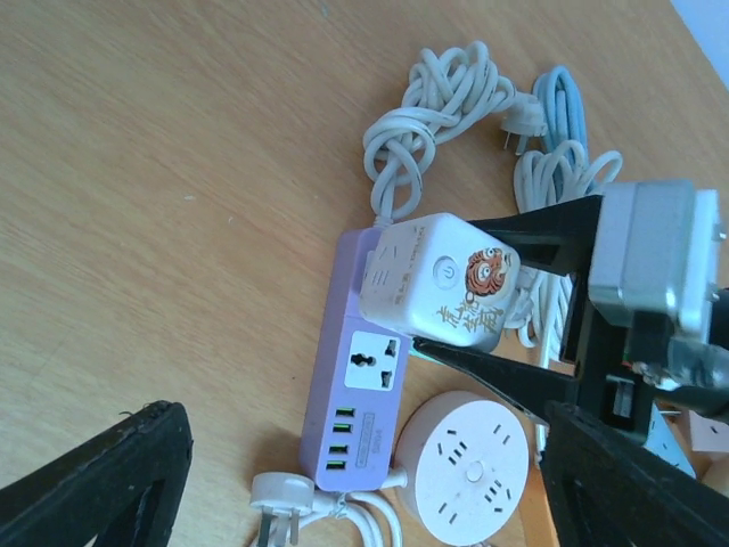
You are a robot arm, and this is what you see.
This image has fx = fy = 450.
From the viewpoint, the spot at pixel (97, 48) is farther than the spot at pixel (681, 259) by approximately 10.6cm.
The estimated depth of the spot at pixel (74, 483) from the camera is 6.2cm.
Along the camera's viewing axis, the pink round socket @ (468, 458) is 30.7cm out.
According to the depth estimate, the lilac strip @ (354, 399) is 26.7cm from the camera.
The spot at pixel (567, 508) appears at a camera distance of 8.2cm.
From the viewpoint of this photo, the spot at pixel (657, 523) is 5.7cm away.
